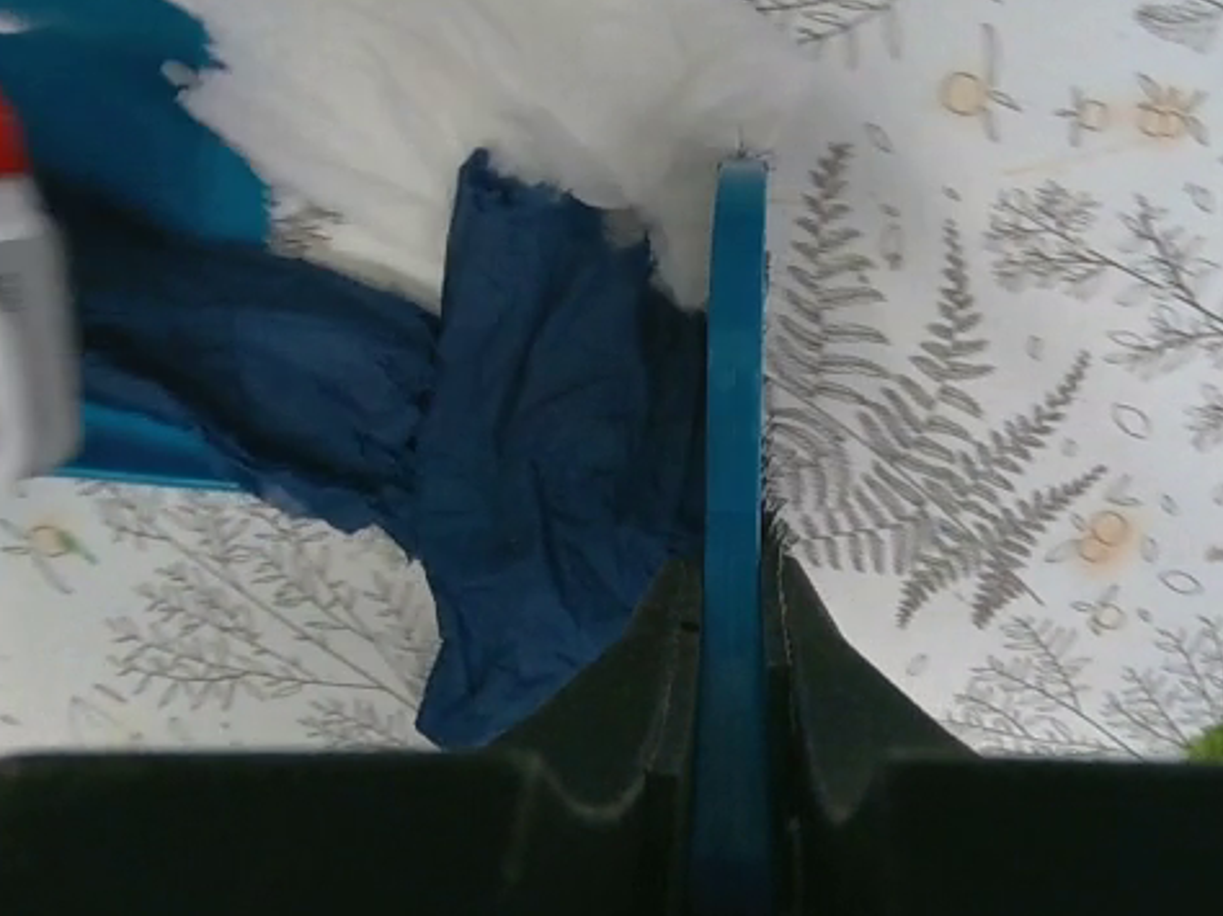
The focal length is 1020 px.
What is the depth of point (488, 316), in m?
0.22
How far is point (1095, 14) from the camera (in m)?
0.20
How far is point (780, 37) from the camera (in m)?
0.20
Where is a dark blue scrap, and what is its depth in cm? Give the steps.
Position in the image: (519, 434)
Endpoints: (256, 489), (554, 192)
Size in pixels = sqrt((554 - 256)^2 + (489 - 192)^2) = 421 px
Physical size: about 9.5 cm
Distance from the camera = focal length * physical size / size in pixels = 1020 * 9.5 / 421 = 23.0 cm
